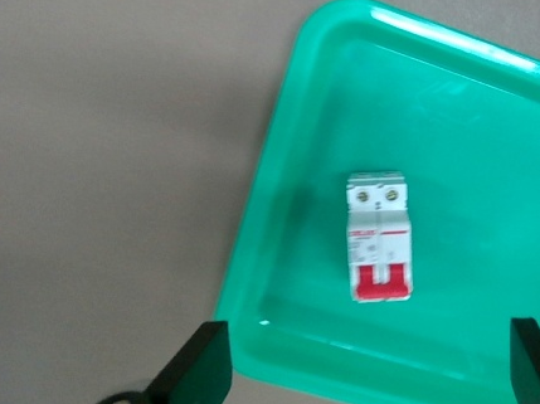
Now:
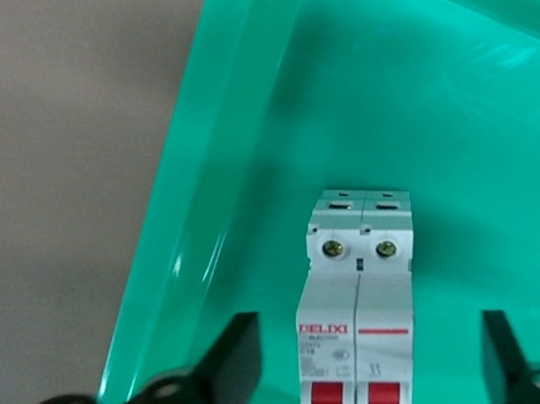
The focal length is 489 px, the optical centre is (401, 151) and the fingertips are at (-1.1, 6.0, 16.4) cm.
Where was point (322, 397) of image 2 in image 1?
[363, 273]
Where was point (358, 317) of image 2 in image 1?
[380, 226]
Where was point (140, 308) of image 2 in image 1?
[248, 241]
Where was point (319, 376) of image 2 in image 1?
[360, 262]
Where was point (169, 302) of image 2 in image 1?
[263, 240]
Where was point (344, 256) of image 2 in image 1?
[369, 200]
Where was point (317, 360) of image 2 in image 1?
[359, 252]
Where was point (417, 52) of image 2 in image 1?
[400, 88]
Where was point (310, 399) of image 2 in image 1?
[356, 275]
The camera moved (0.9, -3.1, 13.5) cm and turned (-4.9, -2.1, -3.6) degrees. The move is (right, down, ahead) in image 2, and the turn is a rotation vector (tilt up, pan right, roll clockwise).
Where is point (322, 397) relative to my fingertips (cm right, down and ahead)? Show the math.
Match in image 1: (363, 273)
Lens distortion: small
Corrected for the turn = (363, 273) rotated by (4.9, 2.1, 3.6) degrees = (375, 227)
Shift in y = 227 - 397 = -170 px
Pixels from centre = 227 - 151 = 76 px
Depth = (focal length · move down - pixels from centre · move ahead) / shift = (489 · (-3.1) - 76 · 13.5) / (-170) = (-1515.9 - 1026) / (-170) = -2541.9 / (-170) = 15.0 cm
Right of the camera = (x - centre x) · depth / focal length = (322 - 401) · 15.0 / 489 = -2.4 cm
Down from the camera = (y - centre y) · depth / focal length = (397 - 151) · 15.0 / 489 = 7.5 cm
From the fingertips = (right, down, depth) - fingertips = (-2.4, 7.5, 15.0) - (-1.1, 6.0, 16.4) = (-1.3, 1.5, -1.4) cm
Between the fingers? maybe
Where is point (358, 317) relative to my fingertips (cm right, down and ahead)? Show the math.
Match in image 1: (380, 226)
Lens distortion: small
Corrected for the turn = (380, 226) rotated by (4.9, 2.1, 3.6) degrees = (395, 183)
Shift in y = 183 - 317 = -134 px
Pixels from centre = 183 - 151 = 32 px
Depth = (focal length · move down - pixels from centre · move ahead) / shift = (489 · (-3.1) - 32 · 13.5) / (-134) = (-1515.9 - 432) / (-134) = -1947.9 / (-134) = 14.5 cm
Right of the camera = (x - centre x) · depth / focal length = (358 - 401) · 14.5 / 489 = -1.3 cm
Down from the camera = (y - centre y) · depth / focal length = (317 - 151) · 14.5 / 489 = 4.9 cm
From the fingertips = (right, down, depth) - fingertips = (-1.3, 4.9, 14.5) - (-1.1, 6.0, 16.4) = (-0.2, -1.1, -1.9) cm
Between the fingers? maybe
